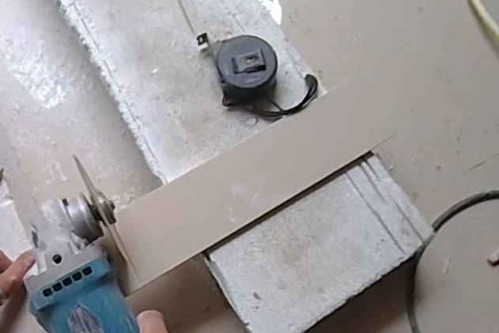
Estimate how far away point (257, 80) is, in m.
0.474
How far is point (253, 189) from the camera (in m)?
0.461
